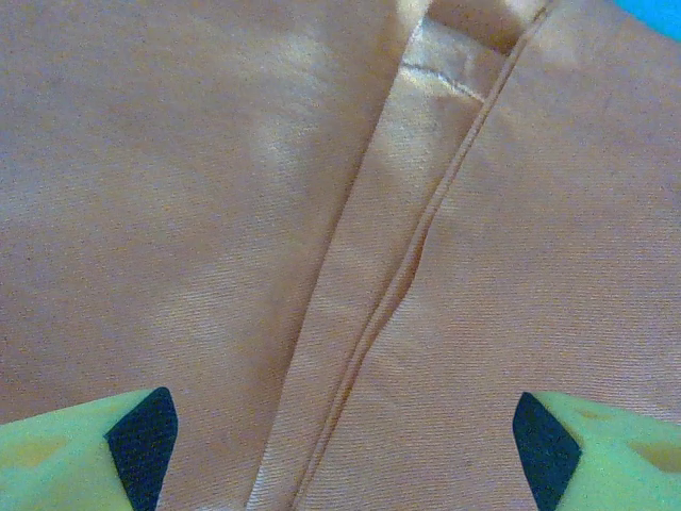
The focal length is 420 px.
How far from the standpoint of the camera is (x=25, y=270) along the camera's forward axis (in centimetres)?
16.5

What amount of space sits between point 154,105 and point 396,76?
0.095 metres

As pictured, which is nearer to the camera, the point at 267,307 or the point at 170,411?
the point at 170,411

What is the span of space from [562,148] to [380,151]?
2.84 inches

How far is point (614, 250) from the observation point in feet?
0.551

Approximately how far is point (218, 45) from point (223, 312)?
0.345 feet

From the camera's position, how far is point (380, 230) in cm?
16.7

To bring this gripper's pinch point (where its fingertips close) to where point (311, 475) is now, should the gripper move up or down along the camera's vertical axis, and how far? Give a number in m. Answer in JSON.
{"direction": "down", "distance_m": 0.059}

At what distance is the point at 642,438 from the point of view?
72mm

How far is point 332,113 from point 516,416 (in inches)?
4.83

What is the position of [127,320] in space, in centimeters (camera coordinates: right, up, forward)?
(-8.6, -2.7, 16.8)

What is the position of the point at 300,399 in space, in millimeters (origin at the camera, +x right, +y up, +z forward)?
(-16, -60, 172)

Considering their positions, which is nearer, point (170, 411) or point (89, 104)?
point (170, 411)

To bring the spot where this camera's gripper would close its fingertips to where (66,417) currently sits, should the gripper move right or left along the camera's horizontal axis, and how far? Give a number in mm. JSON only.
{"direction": "left", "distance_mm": 50}

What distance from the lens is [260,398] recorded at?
17.0cm

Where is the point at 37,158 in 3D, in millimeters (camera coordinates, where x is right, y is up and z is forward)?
(-121, 39, 165)

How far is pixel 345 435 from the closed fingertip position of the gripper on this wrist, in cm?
8.9

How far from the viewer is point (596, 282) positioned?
0.169 m

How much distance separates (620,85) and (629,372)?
0.116m

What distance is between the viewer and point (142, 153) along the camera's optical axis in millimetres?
165

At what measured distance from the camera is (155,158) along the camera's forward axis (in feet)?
0.542

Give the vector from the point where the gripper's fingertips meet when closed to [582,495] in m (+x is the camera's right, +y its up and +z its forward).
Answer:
(0.040, -0.011, -0.024)

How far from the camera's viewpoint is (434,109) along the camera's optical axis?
6.41 inches

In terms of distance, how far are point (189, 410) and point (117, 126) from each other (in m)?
0.116
